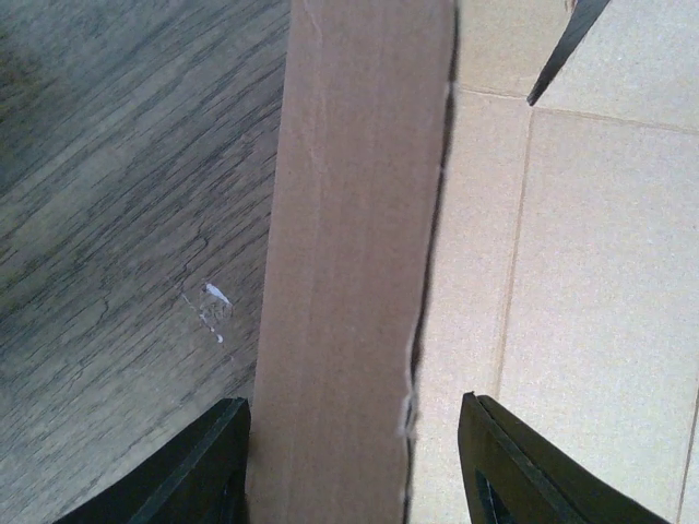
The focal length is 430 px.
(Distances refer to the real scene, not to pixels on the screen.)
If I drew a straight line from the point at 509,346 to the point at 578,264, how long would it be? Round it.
roughly 4 centimeters
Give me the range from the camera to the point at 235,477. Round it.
Its depth is about 8 centimeters.
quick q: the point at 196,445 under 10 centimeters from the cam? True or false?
True
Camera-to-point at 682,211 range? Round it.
About 18 centimeters.
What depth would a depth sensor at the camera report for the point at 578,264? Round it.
Its depth is about 17 centimeters.
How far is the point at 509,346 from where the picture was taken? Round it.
Maybe 17 centimeters.
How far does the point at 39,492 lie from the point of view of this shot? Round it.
16 centimeters or so.
